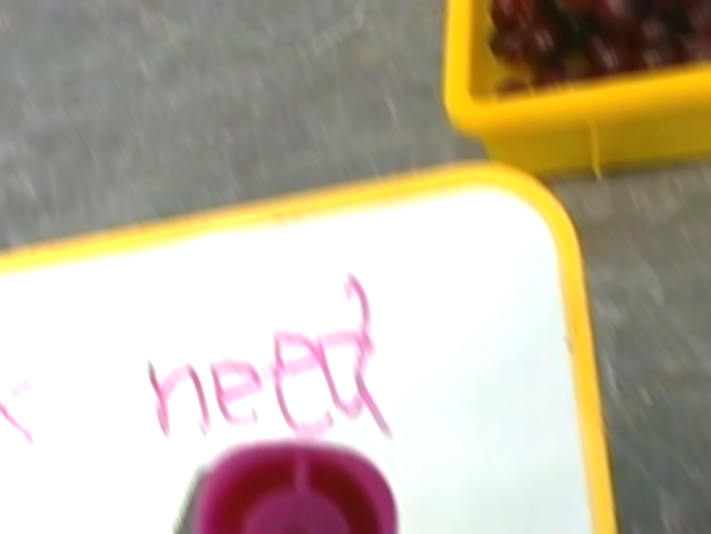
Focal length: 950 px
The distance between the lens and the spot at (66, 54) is sixty-four centimetres.
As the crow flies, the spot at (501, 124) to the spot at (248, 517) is thirty-seven centimetres.
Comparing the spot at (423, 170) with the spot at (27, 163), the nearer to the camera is the spot at (423, 170).
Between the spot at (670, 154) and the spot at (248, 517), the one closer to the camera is the spot at (248, 517).
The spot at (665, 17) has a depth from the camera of forty-five centimetres.
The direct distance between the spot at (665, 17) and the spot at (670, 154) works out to six centimetres.
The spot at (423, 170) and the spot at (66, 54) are twenty-nine centimetres apart.
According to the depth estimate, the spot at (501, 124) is forty-two centimetres from the camera.
